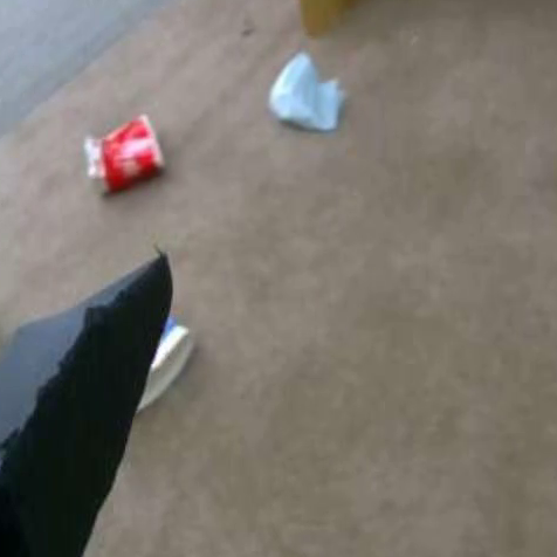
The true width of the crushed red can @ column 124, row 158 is 10.9 cm.
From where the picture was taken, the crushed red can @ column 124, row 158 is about 86.7 cm away.
